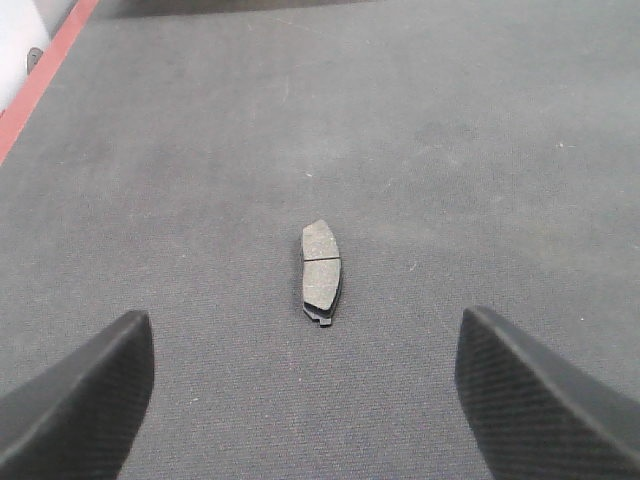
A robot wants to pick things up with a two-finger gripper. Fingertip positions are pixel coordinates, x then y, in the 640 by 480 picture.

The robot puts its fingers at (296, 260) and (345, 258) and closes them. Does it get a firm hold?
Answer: Yes

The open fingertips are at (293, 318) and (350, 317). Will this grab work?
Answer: No

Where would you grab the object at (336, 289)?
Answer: [[291, 270], [351, 266]]

